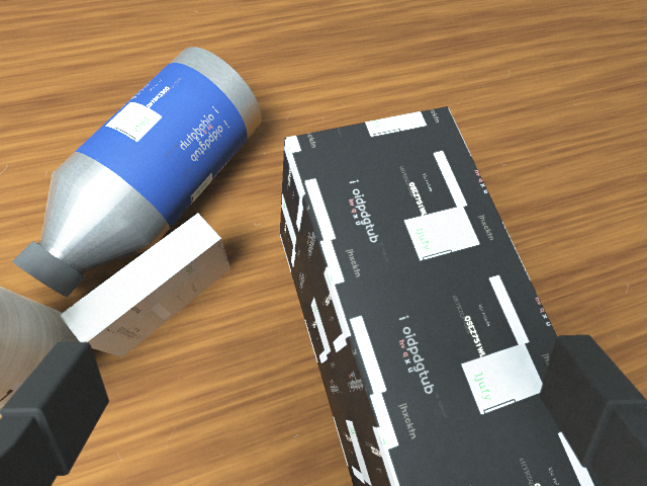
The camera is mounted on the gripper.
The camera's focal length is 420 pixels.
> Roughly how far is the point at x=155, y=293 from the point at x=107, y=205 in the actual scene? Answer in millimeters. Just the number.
48
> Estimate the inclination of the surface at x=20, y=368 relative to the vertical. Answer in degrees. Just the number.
0
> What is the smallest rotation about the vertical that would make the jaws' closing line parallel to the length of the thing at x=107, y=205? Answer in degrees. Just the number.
57
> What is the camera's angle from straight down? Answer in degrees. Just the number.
22
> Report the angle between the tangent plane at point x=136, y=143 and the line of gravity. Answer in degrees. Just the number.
82
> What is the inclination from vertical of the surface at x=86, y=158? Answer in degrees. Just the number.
71
